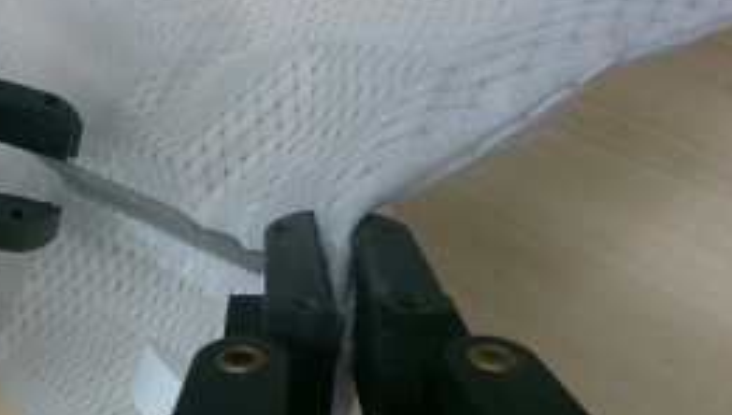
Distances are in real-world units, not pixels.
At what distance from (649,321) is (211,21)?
0.204 meters

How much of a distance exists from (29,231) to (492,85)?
0.439 ft

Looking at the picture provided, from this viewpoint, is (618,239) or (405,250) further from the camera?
(618,239)

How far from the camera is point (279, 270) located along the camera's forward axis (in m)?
0.090

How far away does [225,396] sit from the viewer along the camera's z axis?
63 mm

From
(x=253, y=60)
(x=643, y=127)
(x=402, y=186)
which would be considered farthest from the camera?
(x=253, y=60)

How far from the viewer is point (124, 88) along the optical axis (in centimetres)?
26.0

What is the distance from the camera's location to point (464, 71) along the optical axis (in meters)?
0.148

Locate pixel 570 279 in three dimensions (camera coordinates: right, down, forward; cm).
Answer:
(6.1, 2.2, 19.4)

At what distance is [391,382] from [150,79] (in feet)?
0.718

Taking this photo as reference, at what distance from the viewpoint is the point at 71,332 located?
221mm

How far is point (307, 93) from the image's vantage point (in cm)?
21.0

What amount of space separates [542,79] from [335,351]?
8.4 cm

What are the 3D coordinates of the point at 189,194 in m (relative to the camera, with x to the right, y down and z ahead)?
(-0.062, -0.004, 0.207)

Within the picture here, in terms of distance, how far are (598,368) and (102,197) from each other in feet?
0.602

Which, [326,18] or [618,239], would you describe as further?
[326,18]

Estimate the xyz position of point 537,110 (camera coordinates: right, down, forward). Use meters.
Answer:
(0.035, -0.020, 0.133)

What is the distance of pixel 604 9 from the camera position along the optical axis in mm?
157

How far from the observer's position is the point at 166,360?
0.205 metres

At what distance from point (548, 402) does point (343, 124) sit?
0.151 metres

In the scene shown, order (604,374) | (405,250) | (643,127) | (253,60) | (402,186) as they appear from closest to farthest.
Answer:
(405,250)
(402,186)
(604,374)
(643,127)
(253,60)

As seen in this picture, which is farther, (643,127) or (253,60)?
(253,60)

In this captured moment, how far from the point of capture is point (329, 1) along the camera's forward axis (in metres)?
0.253
